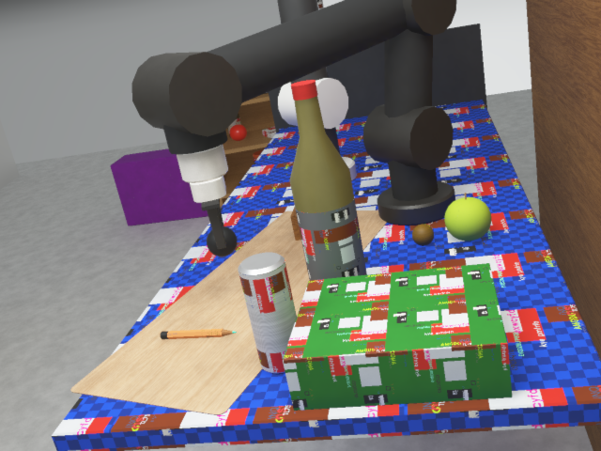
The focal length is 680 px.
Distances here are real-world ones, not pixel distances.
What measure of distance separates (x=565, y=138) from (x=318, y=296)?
90.6 cm

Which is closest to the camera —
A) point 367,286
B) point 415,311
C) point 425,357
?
point 425,357

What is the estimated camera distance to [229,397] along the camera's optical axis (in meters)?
0.754

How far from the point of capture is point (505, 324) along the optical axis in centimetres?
78.9

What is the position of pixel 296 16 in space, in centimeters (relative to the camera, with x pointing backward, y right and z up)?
(-129.2, -0.8, 39.9)

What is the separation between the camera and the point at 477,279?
77.1 centimetres

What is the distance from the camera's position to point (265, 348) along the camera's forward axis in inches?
30.16

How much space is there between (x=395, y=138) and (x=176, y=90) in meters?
0.406

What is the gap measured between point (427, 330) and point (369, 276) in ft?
0.506

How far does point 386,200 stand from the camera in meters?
1.154

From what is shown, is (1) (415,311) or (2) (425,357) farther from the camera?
(1) (415,311)

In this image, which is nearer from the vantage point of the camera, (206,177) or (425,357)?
(425,357)

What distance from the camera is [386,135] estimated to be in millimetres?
1099

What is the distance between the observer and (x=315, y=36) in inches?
36.90

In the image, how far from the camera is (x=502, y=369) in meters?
0.653

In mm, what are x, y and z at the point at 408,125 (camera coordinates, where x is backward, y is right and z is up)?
(-1064, 170, 158)

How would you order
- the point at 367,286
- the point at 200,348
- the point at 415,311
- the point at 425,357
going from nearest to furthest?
the point at 425,357 < the point at 415,311 < the point at 367,286 < the point at 200,348

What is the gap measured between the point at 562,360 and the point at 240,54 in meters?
0.537

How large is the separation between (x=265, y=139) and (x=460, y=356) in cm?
214.5

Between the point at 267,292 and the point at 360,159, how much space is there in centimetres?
86.4

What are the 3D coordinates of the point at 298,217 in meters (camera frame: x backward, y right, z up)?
(-0.848, -0.003, 0.010)

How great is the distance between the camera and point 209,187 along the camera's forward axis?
34.91 inches
